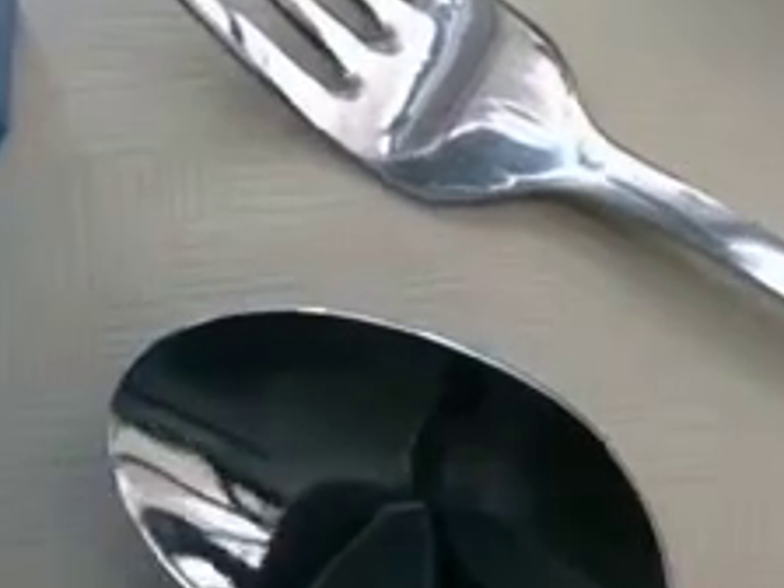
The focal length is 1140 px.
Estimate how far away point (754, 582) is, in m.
0.108
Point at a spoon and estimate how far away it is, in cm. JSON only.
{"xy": [292, 414], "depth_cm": 11.1}
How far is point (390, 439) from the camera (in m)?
0.110
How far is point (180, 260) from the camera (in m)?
0.115
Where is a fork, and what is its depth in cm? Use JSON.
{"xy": [446, 103], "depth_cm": 12.0}
